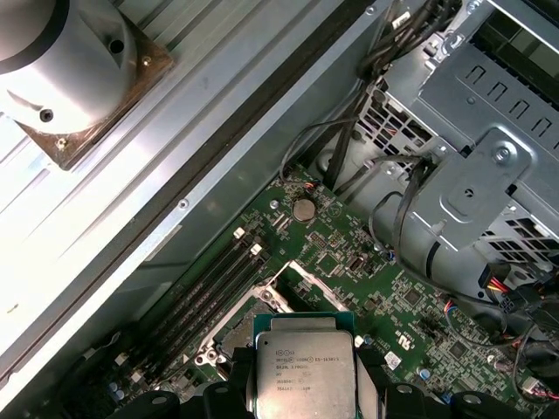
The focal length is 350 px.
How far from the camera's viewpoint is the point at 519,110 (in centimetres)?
23.6

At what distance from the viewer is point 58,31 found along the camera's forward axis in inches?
10.28

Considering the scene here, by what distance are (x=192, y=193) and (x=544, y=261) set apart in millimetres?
267

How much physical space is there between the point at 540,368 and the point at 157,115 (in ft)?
1.378

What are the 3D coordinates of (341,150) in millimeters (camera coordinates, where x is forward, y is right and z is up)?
(329, 58, 61)

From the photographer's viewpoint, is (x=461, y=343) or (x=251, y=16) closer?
(x=461, y=343)

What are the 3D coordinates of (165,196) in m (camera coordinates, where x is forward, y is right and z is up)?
(0.170, -0.056, 0.009)

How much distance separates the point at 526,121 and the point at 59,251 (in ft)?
1.345

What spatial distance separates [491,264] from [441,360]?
96 mm

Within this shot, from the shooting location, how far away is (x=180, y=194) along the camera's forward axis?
0.561 feet

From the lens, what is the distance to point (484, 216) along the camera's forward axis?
0.229 meters

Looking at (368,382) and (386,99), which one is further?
(386,99)

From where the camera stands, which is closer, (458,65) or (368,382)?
(368,382)

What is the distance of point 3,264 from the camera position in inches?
13.16

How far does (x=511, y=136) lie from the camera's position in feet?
0.773

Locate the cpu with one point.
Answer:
(304, 373)

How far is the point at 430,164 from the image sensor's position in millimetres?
259

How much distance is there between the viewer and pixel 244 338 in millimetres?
303
